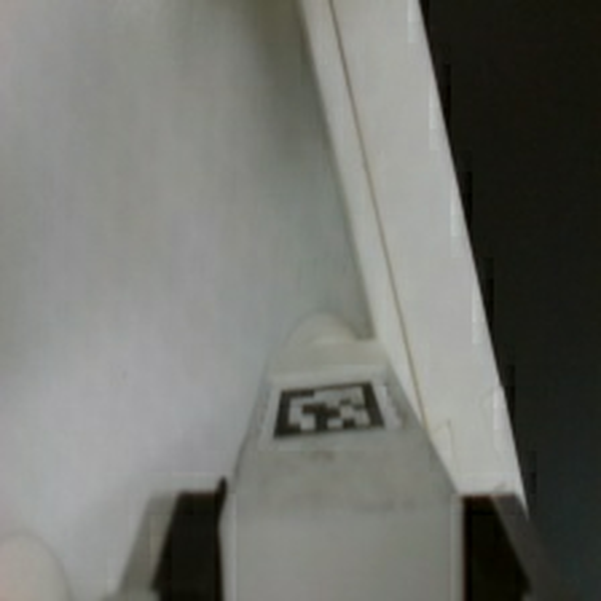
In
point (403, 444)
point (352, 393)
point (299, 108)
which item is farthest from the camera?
point (299, 108)

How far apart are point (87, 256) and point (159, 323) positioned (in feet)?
0.088

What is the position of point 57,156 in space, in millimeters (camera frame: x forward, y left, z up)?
(140, 81, 26)

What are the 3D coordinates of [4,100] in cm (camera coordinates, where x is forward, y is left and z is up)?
(13.9, 9.9, 3.6)

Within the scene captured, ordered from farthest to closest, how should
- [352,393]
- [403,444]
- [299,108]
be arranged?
[299,108] → [352,393] → [403,444]

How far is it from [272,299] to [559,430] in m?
0.100

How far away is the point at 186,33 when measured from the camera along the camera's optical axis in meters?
0.136

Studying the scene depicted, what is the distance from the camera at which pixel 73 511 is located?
149 mm

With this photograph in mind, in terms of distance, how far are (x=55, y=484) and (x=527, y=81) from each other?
0.577 feet

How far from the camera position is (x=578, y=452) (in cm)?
14.4

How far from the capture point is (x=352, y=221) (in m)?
0.113

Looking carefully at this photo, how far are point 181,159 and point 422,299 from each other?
0.081m

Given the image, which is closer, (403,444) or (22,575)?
(403,444)

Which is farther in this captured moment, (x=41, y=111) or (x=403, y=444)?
(x=41, y=111)

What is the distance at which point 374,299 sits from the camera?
0.375 ft

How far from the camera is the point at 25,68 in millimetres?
138

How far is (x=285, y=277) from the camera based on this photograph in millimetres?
141

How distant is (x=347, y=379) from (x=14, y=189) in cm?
11.9

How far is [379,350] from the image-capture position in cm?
11.5

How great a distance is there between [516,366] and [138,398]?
12.8 cm

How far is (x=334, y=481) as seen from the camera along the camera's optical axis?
62 millimetres

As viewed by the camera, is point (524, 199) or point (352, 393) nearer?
point (352, 393)

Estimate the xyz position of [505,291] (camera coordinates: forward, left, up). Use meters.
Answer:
(0.141, -0.067, 0.001)
